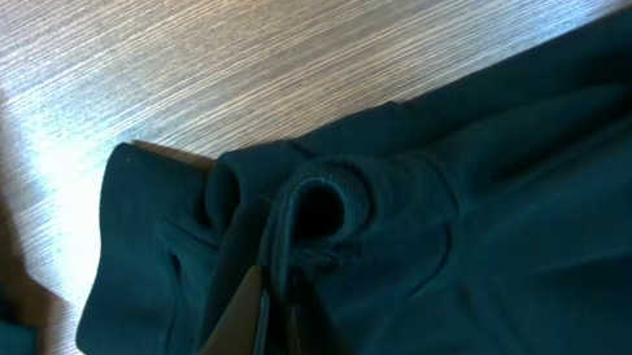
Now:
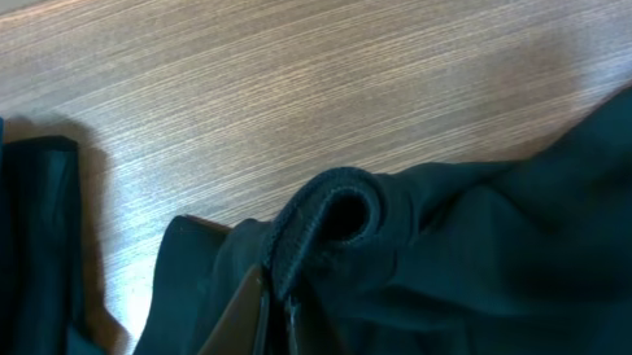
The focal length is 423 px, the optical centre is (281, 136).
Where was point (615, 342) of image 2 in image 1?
out of view
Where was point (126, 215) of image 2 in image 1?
[33, 161]
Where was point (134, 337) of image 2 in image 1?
[75, 302]
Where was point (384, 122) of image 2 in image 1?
[351, 2]
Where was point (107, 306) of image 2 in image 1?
[30, 273]
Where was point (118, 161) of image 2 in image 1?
[9, 93]
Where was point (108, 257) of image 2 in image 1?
[19, 215]
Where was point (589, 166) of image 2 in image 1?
[611, 33]
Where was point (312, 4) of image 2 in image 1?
out of view
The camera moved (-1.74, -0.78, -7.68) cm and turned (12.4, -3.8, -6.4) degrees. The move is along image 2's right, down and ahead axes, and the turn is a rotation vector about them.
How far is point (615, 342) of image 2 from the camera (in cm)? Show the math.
In image 1: out of view, so can't triangulate
Estimated depth ≈ 29.6 cm
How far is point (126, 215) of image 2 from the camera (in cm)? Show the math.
In image 1: (33, 161)
Lens distortion: small
Without the rotation = (33, 161) rotated by (-12.4, 3.8, 6.4) degrees = (57, 226)
Disparity in x = 57 − 126 = -69 px
Pixels from centre = 57 − 281 = -224 px
Depth = (focal length × move right − pixels from centre × move ahead) ÷ disparity = (423 × (-1.74) − (-224) × (-7.68)) ÷ (-69) = (-736.02 − 1720.32) ÷ (-69) = -2456.34 ÷ (-69) = 35.6 cm
